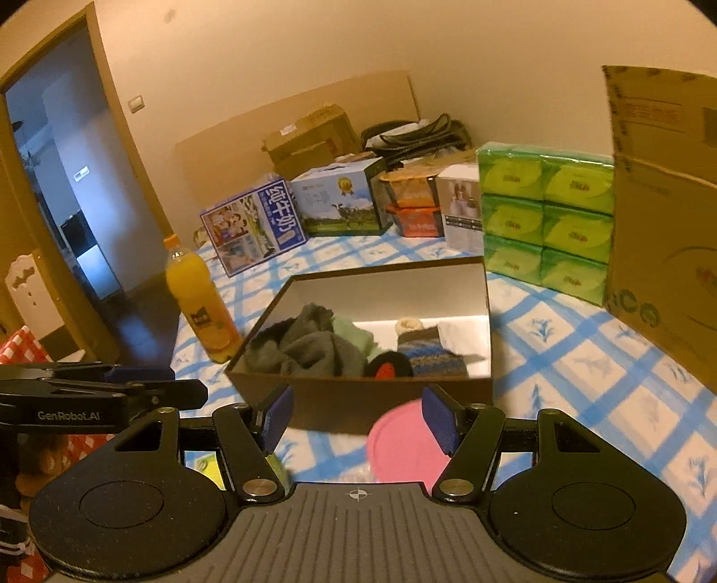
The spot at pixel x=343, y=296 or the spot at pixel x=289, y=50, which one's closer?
spot at pixel x=343, y=296

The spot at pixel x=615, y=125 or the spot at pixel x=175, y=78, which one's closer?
spot at pixel x=615, y=125

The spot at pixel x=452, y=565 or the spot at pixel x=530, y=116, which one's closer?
spot at pixel x=452, y=565

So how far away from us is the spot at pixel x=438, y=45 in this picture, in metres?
1.190

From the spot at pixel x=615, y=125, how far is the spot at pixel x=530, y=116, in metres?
0.890

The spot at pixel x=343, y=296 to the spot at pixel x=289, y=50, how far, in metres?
1.596

